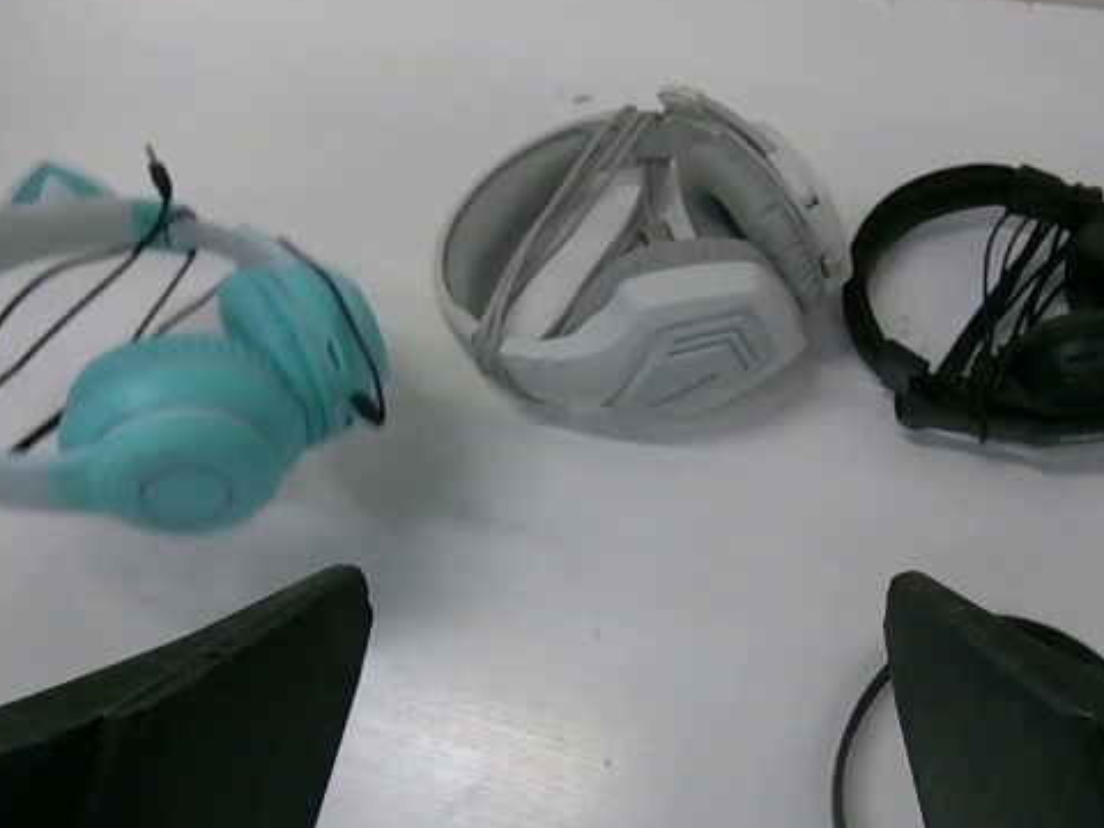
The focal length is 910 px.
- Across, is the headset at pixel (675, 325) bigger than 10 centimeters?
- yes
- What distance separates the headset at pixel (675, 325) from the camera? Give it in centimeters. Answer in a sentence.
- The headset at pixel (675, 325) is at a depth of 41.9 centimeters.
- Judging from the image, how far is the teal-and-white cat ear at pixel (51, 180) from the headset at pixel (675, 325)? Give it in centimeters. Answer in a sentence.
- The distance of the teal-and-white cat ear at pixel (51, 180) from the headset at pixel (675, 325) is about 30.9 centimeters.
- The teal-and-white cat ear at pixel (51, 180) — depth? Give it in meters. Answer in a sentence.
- The teal-and-white cat ear at pixel (51, 180) lies at roughly 0.430 meters from the camera.
